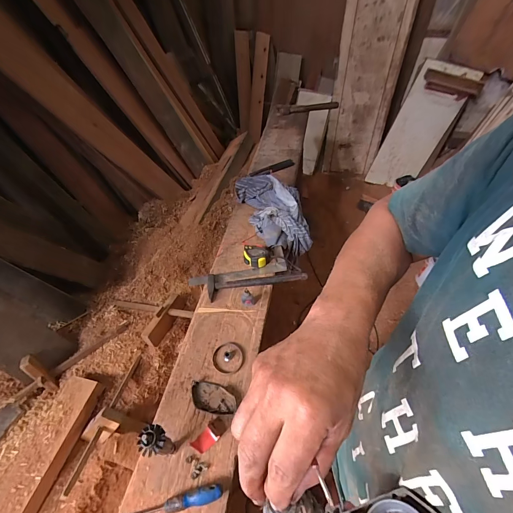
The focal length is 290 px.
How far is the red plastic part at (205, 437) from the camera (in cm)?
60.5
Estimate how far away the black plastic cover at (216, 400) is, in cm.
67.1
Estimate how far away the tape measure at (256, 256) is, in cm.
91.4
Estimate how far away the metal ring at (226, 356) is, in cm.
73.0
